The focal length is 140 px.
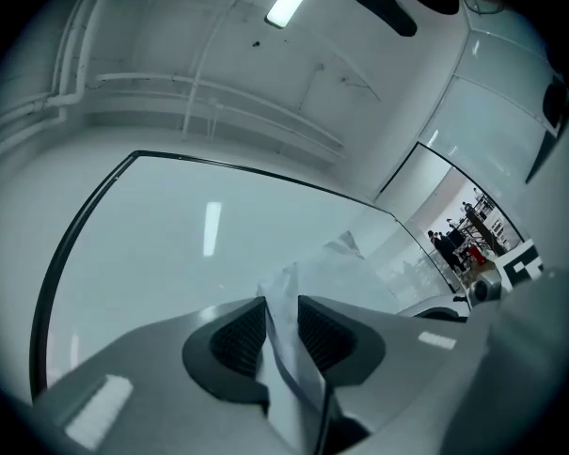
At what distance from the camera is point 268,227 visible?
0.189m

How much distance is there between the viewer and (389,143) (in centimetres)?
168.7

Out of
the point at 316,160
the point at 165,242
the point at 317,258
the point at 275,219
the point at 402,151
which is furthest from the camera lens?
the point at 316,160

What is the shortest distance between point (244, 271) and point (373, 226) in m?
0.441

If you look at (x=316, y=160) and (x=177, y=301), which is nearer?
(x=177, y=301)

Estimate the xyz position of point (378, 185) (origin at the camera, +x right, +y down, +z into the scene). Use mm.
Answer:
(1452, -653, 1919)

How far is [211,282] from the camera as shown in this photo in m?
0.107

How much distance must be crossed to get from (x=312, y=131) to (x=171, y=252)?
2.650 metres

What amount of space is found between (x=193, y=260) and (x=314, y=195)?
0.319 m

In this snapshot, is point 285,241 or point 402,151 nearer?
point 285,241

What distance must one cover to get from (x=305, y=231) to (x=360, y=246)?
13.1 centimetres

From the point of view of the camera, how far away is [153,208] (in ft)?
0.425

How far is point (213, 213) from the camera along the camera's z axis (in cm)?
16.4

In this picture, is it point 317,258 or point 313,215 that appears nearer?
point 317,258

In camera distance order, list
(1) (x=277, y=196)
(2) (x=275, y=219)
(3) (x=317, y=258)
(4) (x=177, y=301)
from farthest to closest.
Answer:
(1) (x=277, y=196) > (2) (x=275, y=219) > (3) (x=317, y=258) > (4) (x=177, y=301)

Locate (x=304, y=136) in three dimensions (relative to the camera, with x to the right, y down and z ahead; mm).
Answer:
(291, -1348, 1891)

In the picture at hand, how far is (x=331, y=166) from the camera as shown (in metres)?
2.615

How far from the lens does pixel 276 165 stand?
5.207ft

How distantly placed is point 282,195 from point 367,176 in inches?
92.68

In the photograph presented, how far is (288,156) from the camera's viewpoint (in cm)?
231.2

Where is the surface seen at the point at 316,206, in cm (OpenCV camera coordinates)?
(7.2, -4.8, 31.4)

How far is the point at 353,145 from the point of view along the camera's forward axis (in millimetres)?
2195

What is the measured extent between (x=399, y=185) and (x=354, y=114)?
158.6 cm
